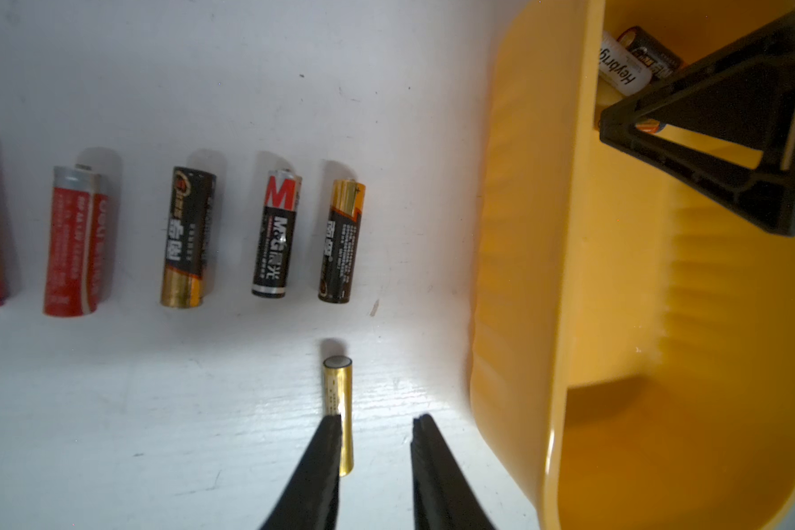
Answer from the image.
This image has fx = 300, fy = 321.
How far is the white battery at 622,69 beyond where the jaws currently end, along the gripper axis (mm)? 119 millimetres in the pointing direction.
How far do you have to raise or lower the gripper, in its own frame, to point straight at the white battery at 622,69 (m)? You'd move 0.099 metres up.
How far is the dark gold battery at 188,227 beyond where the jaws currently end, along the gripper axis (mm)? 40 millimetres in the pointing direction.
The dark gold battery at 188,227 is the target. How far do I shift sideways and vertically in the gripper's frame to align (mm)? You'd move 69 millimetres left and 48 millimetres up.
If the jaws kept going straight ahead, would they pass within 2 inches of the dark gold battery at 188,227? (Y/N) N
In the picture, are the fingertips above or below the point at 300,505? The fingertips appear above the point at 300,505 in the picture.
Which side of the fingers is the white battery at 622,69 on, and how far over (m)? 0.127 metres right or so.
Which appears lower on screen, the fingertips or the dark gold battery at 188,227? In the image, the fingertips appear lower than the dark gold battery at 188,227.
